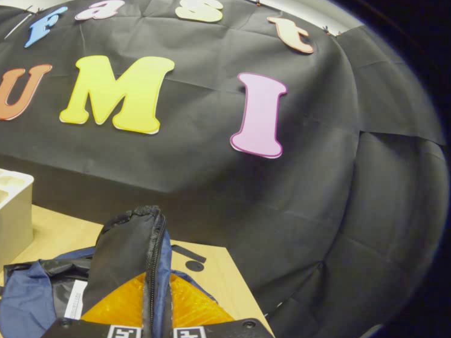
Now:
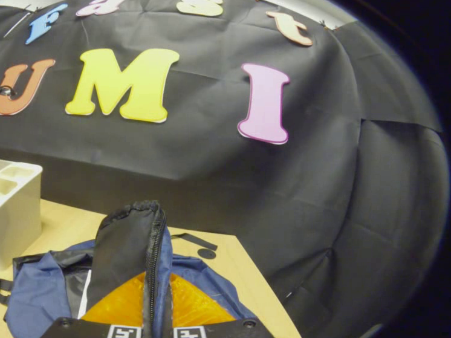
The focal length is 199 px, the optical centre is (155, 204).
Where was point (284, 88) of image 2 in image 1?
[281, 99]
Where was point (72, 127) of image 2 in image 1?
[66, 135]
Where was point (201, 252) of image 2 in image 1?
[188, 264]
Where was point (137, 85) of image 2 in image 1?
[131, 94]
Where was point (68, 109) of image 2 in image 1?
[62, 117]
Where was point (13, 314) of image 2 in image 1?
[3, 318]
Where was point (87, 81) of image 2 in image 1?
[81, 88]
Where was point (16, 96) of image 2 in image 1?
[13, 101]
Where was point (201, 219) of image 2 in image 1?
[191, 231]
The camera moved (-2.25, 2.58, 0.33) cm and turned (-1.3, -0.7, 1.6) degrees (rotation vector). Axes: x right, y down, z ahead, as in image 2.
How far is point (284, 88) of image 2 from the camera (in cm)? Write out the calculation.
Match in image 1: (281, 99)
Lens distortion: too large to triangulate
Depth by eye ≈ 41.8 cm
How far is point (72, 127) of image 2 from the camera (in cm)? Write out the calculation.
Match in image 1: (66, 135)
Lens distortion: too large to triangulate
Depth by eye ≈ 57.0 cm
